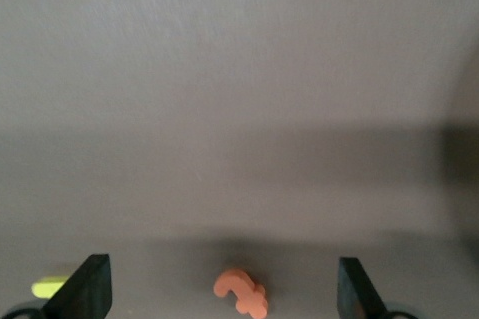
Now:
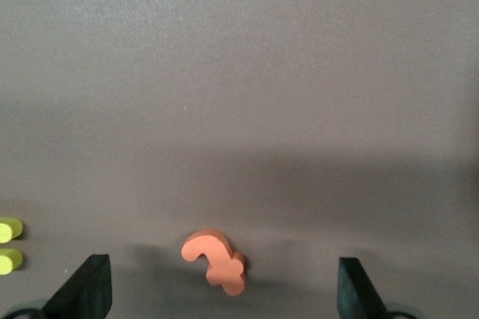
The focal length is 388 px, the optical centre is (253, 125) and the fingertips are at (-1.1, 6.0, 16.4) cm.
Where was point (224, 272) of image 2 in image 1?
[250, 303]
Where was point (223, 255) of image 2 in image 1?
[247, 290]
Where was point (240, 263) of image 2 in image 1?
[262, 295]
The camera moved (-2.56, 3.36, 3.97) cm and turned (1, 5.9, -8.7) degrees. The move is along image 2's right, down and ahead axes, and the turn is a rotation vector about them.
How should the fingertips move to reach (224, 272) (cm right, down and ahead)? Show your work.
Same point in image 1: (250, 303)
Lens distortion: small
Corrected for the turn = (250, 303) rotated by (-1, -5.9, 8.7) degrees = (182, 307)
Disparity in x = 182 - 224 = -42 px
Pixels from centre = 182 - 253 = -71 px
Depth = (focal length × move right - pixels from centre × move ahead) / disparity = (388 × (-2.56) - (-71) × 3.97) / (-42) = (-993.28 - (-281.87)) / (-42) = -711.41 / (-42) = 16.9 cm
Right of the camera = (x - centre x) × depth / focal length = (224 - 253) × 16.9 / 388 = -1.3 cm
Down from the camera = (y - centre y) × depth / focal length = (272 - 125) × 16.9 / 388 = 6.4 cm
Offset = (right, down, depth) - fingertips = (-1.3, 6.4, 16.9) - (-1.1, 6.0, 16.4) = (-0.2, 0.4, 0.5) cm
Between the fingers? yes
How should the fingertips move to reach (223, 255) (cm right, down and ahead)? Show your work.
Same point in image 1: (247, 290)
Lens distortion: small
Corrected for the turn = (247, 290) rotated by (-1, -5.9, 8.7) degrees = (181, 294)
Disparity in x = 181 - 223 = -42 px
Pixels from centre = 181 - 253 = -72 px
Depth = (focal length × move right - pixels from centre × move ahead) / disparity = (388 × (-2.56) - (-72) × 3.97) / (-42) = (-993.28 - (-285.84)) / (-42) = -707.44 / (-42) = 16.8 cm
Right of the camera = (x - centre x) × depth / focal length = (223 - 253) × 16.8 / 388 = -1.3 cm
Down from the camera = (y - centre y) × depth / focal length = (255 - 125) × 16.8 / 388 = 5.6 cm
Offset = (right, down, depth) - fingertips = (-1.3, 5.6, 16.8) - (-1.1, 6.0, 16.4) = (-0.2, -0.4, 0.4) cm
Between the fingers? yes
